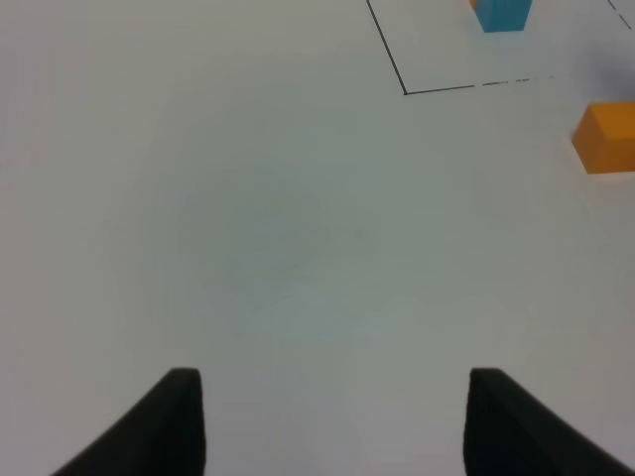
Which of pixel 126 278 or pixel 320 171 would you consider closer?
pixel 126 278

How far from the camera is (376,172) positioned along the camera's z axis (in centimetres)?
38.5

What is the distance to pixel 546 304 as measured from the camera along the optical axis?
31.8 cm

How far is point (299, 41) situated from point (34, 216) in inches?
9.62

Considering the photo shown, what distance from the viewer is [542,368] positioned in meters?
0.29

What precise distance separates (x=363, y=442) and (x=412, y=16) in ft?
1.21

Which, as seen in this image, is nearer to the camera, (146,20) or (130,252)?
(130,252)

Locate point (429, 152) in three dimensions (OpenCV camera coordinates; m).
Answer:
(0.074, -0.054, 0.397)

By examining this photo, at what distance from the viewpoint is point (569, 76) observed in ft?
1.48

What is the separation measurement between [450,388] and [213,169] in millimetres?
200

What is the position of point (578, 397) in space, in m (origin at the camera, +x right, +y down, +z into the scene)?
(0.123, 0.076, 0.285)

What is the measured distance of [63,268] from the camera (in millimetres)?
336

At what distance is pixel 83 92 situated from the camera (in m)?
0.44

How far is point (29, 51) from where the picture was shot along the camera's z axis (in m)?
0.47

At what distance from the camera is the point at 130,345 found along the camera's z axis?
303mm

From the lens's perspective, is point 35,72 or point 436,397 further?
point 35,72

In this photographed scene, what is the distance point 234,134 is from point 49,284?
15.3 cm

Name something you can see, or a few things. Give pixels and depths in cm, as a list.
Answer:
- orange block (607, 137): 36.7 cm
